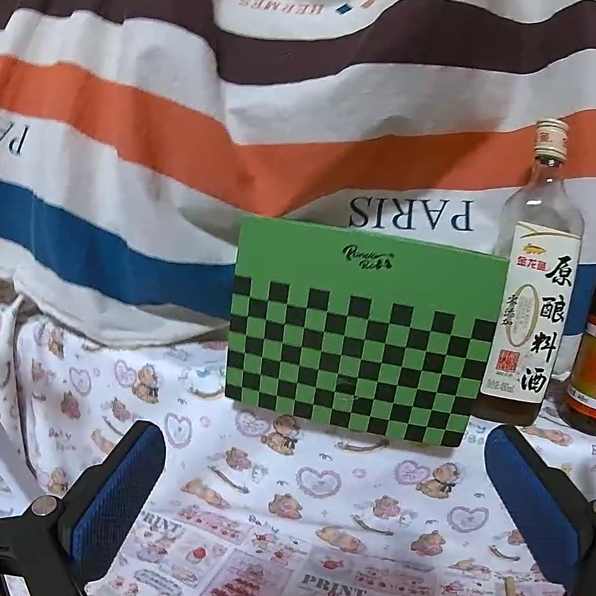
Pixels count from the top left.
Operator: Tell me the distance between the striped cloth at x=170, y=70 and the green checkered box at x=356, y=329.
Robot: Approximately 26.0 centimetres.
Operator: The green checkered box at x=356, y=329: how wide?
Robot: Approximately 17.2 centimetres.
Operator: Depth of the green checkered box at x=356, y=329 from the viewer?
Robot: Approximately 23.8 centimetres.
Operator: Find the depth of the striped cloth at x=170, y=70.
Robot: Approximately 25.2 centimetres.
